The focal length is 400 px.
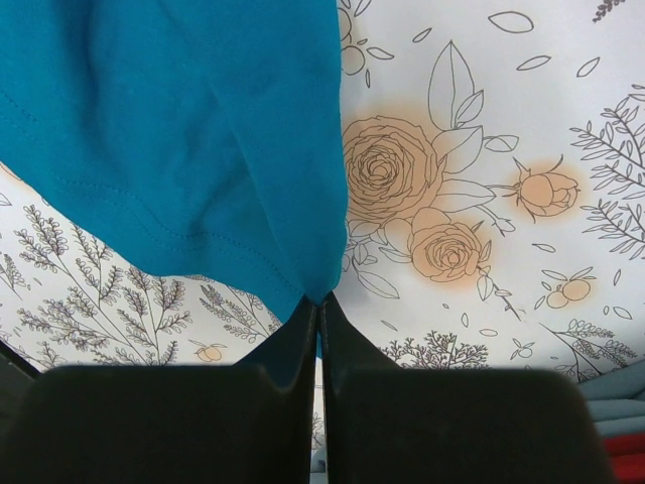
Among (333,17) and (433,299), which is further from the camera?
(433,299)

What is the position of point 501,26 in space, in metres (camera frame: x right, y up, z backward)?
(0.051, 0.062, -0.111)

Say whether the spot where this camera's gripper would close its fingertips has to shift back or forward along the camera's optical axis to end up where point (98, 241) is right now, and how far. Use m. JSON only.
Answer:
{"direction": "forward", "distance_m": 0.025}

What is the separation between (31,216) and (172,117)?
0.09m

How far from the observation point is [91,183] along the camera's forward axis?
0.499ft

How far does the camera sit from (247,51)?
4.61 inches

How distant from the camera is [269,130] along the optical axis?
12.7cm

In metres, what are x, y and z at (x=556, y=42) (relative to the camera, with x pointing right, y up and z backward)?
(0.066, 0.058, -0.111)

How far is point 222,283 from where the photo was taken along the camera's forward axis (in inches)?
6.95

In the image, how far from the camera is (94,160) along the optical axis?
0.15 metres

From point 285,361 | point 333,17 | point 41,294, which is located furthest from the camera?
point 41,294

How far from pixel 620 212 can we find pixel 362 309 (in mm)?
100

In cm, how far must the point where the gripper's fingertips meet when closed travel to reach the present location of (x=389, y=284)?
3.2

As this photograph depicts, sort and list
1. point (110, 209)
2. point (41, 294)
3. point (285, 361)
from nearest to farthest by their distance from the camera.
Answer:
point (285, 361), point (110, 209), point (41, 294)

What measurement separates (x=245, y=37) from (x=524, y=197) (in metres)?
0.10

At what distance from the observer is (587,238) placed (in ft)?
0.46

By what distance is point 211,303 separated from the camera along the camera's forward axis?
18.3cm

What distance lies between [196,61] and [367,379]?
0.395ft

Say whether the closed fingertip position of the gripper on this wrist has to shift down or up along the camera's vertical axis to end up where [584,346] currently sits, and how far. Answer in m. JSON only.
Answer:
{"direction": "down", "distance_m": 0.023}

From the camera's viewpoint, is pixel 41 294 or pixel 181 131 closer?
pixel 181 131

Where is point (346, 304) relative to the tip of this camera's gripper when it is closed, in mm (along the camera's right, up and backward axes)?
(11, -6, -23)

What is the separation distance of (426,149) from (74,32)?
0.387 ft

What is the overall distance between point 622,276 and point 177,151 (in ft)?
0.56

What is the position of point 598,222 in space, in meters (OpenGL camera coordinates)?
(0.096, 0.008, -0.136)

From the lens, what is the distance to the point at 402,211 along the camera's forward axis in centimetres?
14.5

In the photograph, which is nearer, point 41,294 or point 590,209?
point 590,209

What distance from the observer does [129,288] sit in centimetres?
18.7
